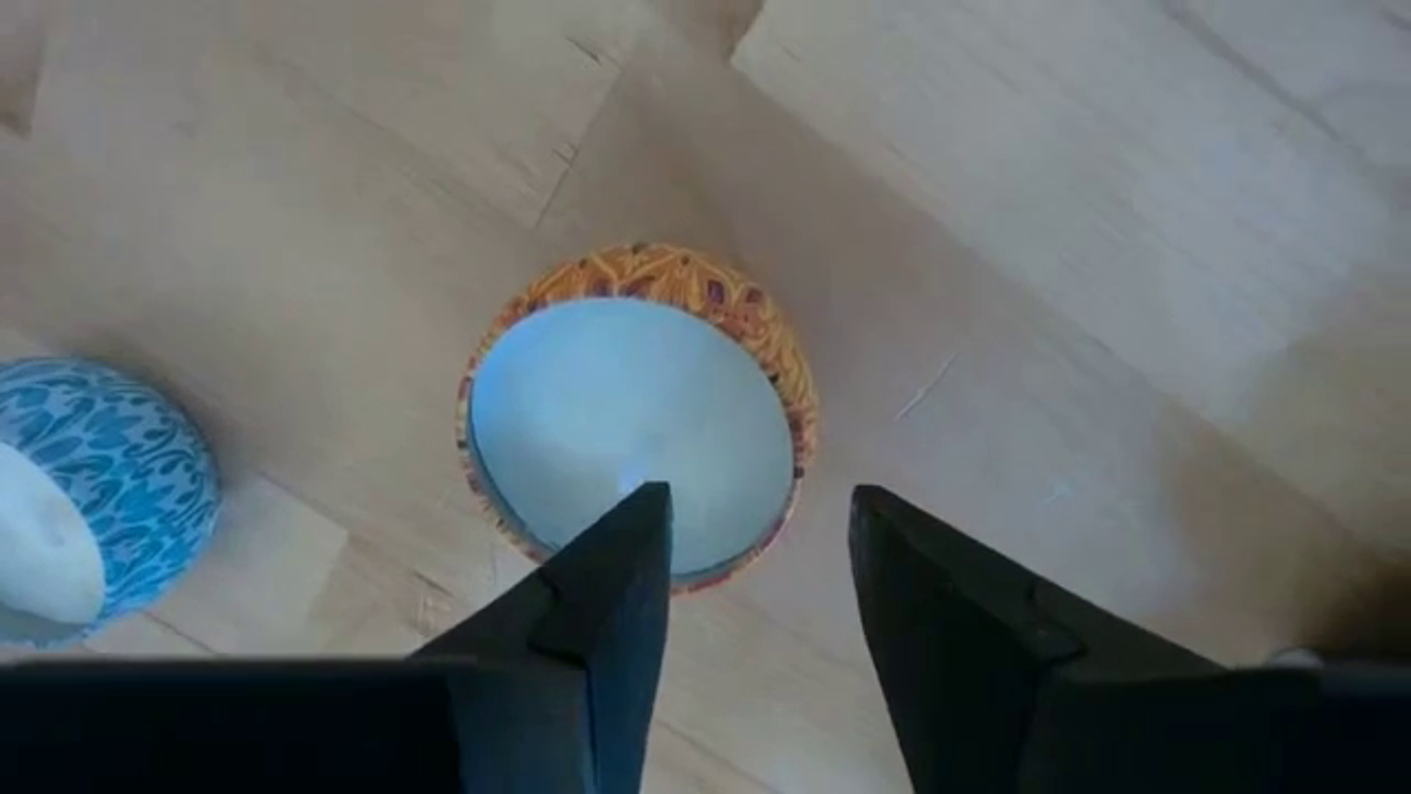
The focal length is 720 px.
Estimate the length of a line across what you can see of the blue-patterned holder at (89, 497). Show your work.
Actual size: about 5.5 cm
Opposite edges: (110, 367), (110, 620)
Apparent size = 620 - 367 = 253 px
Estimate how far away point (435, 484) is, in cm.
16.9
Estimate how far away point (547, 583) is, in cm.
7.2
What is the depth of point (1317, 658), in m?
0.152
